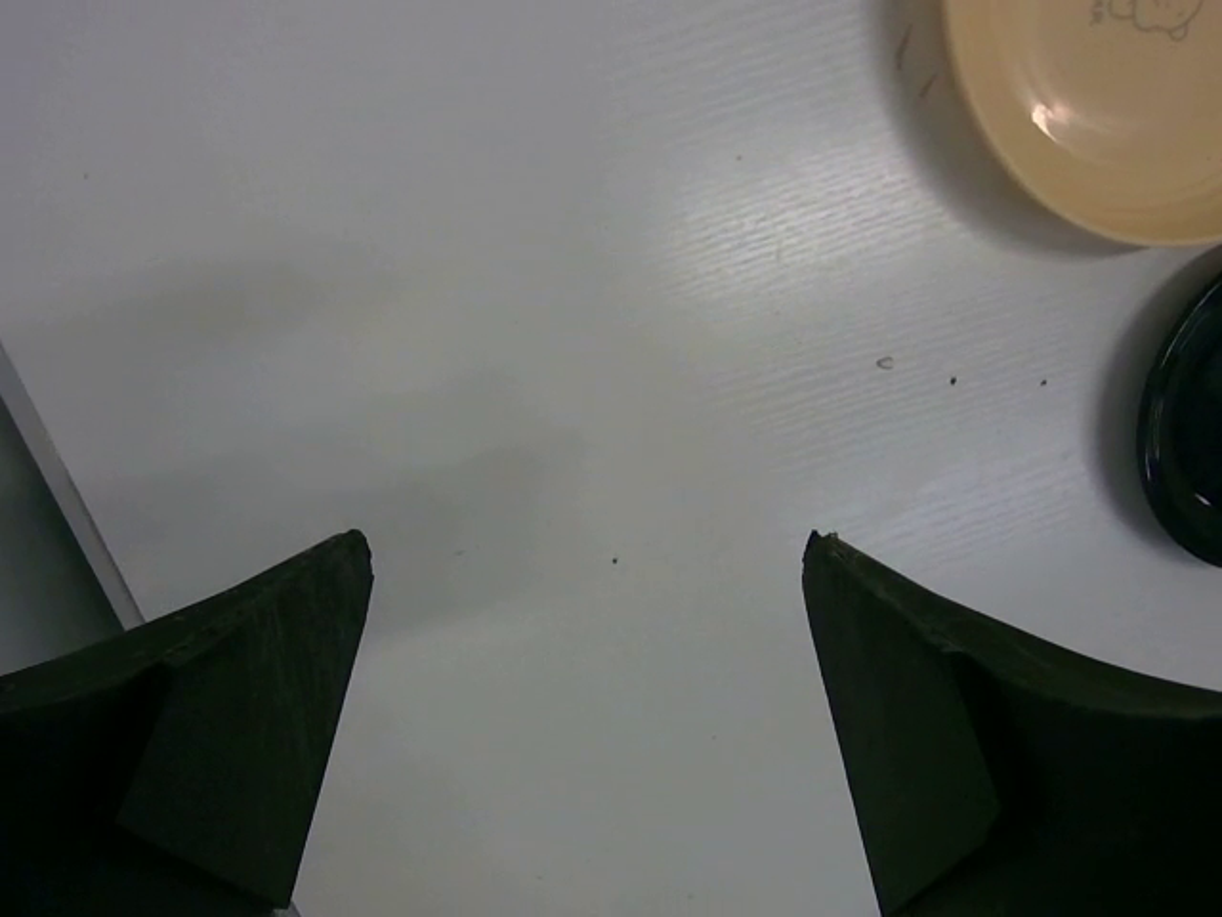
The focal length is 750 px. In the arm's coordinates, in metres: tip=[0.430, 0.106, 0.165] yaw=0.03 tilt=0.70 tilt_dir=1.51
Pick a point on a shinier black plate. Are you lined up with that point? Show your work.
Shinier black plate: pixel (1180, 402)
Spot straight below the gripper: (572, 439)
Gap right in the picture ≈ 0.255 m
Gap up in the picture ≈ 0.010 m
Picture right, in the arm's axes = (cos(yaw), sin(yaw)) = (cos(0.03), sin(0.03)) = (1.000, 0.030)
Picture up, in the arm's axes = (-sin(yaw), cos(yaw)) = (-0.030, 1.000)
Move = gap right × picture right + gap up × picture up = 0.255 × (1.000, 0.030) + 0.010 × (-0.030, 1.000) = (0.255, 0.018) m
Target = tip + move = (0.430, 0.106) + (0.255, 0.018) = (0.685, 0.124) m
Length of the move = √(0.255² + 0.018²) = 0.256 m
Lined up (within 0.02 m)? 0.256 ≥ 0.02, so no
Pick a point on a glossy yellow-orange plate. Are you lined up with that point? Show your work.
Glossy yellow-orange plate: pixel (1093, 94)
Spot straight below the gripper: (572, 439)
Gap right in the picture ≈ 0.202 m
Gap up in the picture ≈ 0.130 m
Picture right, in the arm's axes = (cos(yaw), sin(yaw)) = (cos(0.03), sin(0.03)) = (1.000, 0.030)
Picture up, in the arm's axes = (-sin(yaw), cos(yaw)) = (-0.030, 1.000)
Move = gap right × picture right + gap up × picture up = 0.202 × (1.000, 0.030) + 0.130 × (-0.030, 1.000) = (0.198, 0.136) m
Target = tip + move = (0.430, 0.106) + (0.198, 0.136) = (0.628, 0.242) m
Length of the move = √(0.198² + 0.136²) = 0.240 m
Lined up (within 0.02 m)? 0.240 ≥ 0.02, so no
